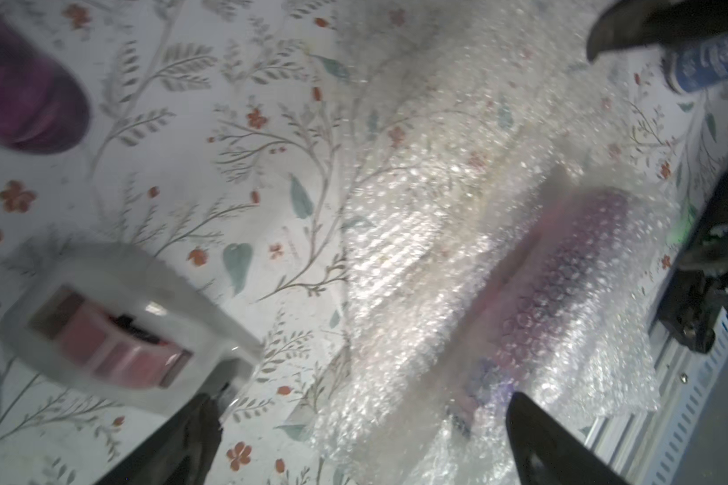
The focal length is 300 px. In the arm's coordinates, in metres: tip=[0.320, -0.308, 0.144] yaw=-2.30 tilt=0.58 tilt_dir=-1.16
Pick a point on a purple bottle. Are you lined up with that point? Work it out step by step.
Purple bottle: pixel (41, 123)
Spot straight below the gripper: (312, 322)
Gap right in the picture ~ -0.148 m
Gap up in the picture ~ 0.112 m
Picture right, in the arm's axes = (cos(yaw), sin(yaw)) = (cos(-2.30), sin(-2.30)) = (-0.666, -0.746)
Picture up, in the arm's axes = (-sin(yaw), cos(yaw)) = (0.746, -0.666)
Move = gap right * picture right + gap up * picture up = -0.148 * (-0.666, -0.746) + 0.112 * (0.746, -0.666) = (0.182, 0.036) m
New position = tip + move = (0.320, -0.308) + (0.182, 0.036) = (0.502, -0.272) m
Distance to move = sqrt(0.182**2 + 0.036**2) = 0.186 m
Lined up (within 0.02 m)? 0.186 >= 0.02, so no
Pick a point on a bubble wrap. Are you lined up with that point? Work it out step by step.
Bubble wrap: pixel (502, 229)
Spot straight below the gripper: (312, 322)
Gap right in the picture ~ 0.167 m
Gap up in the picture ~ 0.067 m
Picture right, in the arm's axes = (cos(yaw), sin(yaw)) = (cos(-2.30), sin(-2.30)) = (-0.666, -0.746)
Picture up, in the arm's axes = (-sin(yaw), cos(yaw)) = (0.746, -0.666)
Move = gap right * picture right + gap up * picture up = 0.167 * (-0.666, -0.746) + 0.067 * (0.746, -0.666) = (-0.061, -0.169) m
New position = tip + move = (0.320, -0.308) + (-0.061, -0.169) = (0.259, -0.477) m
Distance to move = sqrt((-0.061)**2 + (-0.169)**2) = 0.180 m
Lined up (within 0.02 m)? 0.180 >= 0.02, so no
